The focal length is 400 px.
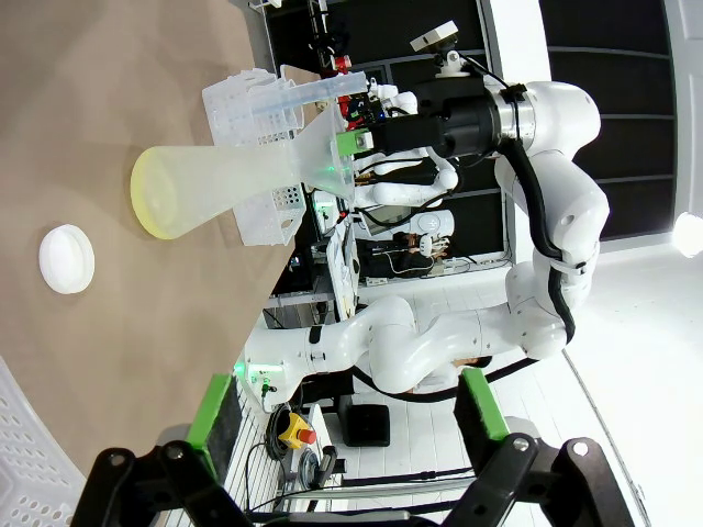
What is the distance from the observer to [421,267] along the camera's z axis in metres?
3.627

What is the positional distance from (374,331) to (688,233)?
10.469ft

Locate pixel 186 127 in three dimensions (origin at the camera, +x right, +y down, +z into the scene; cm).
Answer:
(-21.9, -19.3, 48.4)

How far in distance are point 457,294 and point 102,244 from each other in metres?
4.616

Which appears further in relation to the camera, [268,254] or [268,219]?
[268,254]

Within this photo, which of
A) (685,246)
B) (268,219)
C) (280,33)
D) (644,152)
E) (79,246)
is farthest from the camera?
(644,152)

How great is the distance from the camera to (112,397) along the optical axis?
0.288 metres

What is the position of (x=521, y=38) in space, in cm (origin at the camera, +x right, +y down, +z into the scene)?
(190.2, -256.1, 358.5)

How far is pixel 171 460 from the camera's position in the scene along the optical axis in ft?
0.296

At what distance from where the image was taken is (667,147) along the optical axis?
3.953 metres

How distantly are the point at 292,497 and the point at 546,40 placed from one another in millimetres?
4778

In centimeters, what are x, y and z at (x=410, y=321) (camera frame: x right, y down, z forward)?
(13.7, 11.1, 87.4)

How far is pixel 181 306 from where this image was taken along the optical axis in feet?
1.423

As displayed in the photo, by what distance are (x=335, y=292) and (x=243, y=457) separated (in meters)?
1.330

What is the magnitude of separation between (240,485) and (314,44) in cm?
380.3

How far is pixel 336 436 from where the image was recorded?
3.064m

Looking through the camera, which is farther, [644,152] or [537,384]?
[644,152]

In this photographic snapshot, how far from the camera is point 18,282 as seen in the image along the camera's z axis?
0.207m

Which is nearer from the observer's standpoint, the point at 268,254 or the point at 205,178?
the point at 205,178

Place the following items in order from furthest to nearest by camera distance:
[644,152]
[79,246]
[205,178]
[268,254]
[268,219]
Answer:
[644,152] > [268,254] > [268,219] > [205,178] > [79,246]

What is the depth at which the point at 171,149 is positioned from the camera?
370 millimetres

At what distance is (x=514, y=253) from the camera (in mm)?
4881

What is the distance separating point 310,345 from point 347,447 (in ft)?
8.080
